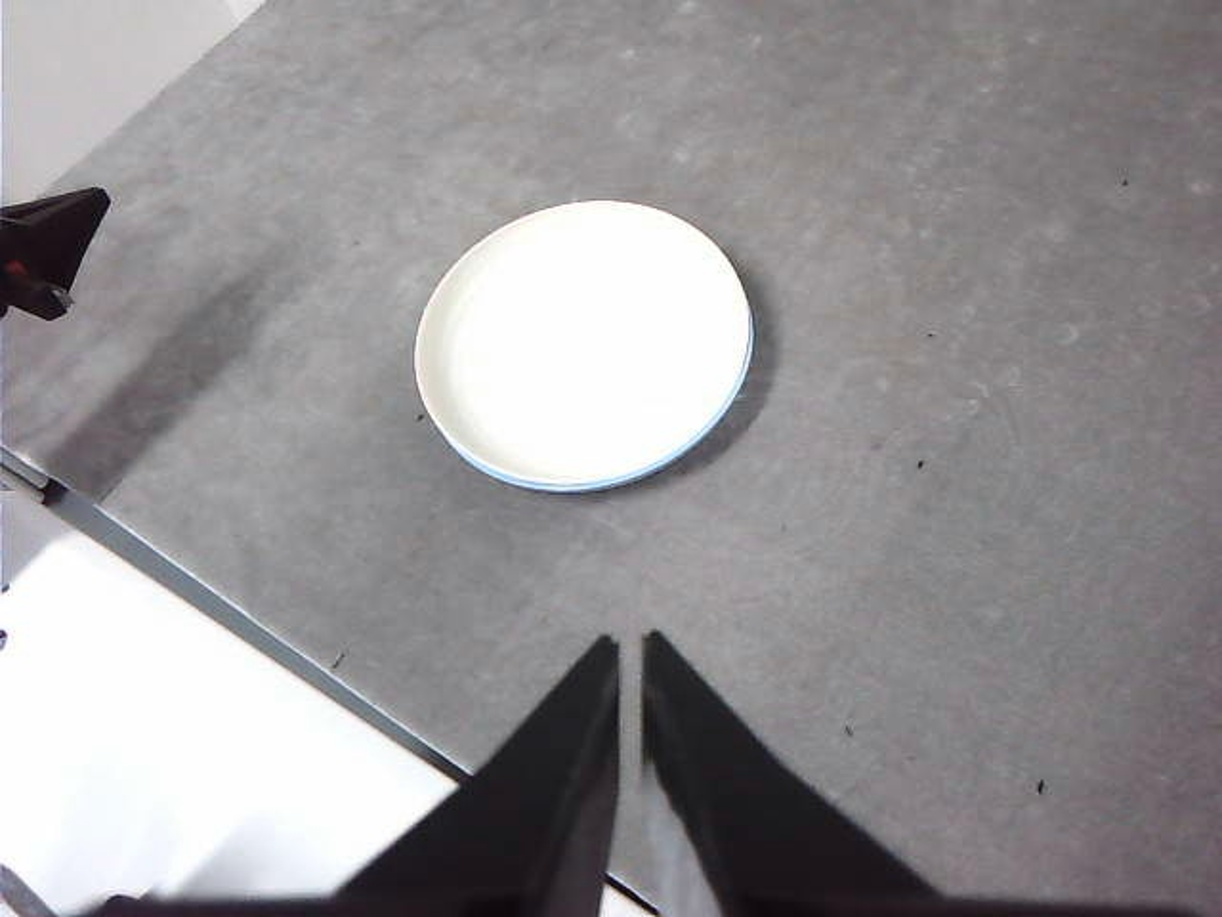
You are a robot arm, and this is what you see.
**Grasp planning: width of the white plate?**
about 200 mm

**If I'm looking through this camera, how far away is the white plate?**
about 540 mm

